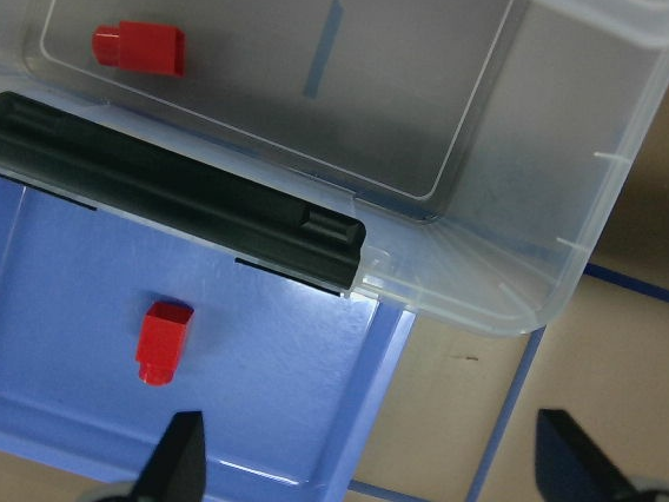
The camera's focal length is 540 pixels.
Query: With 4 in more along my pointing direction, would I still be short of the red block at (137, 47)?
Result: yes
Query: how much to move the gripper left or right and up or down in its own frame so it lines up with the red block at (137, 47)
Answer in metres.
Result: Go 0.141 m to the left and 0.151 m up.
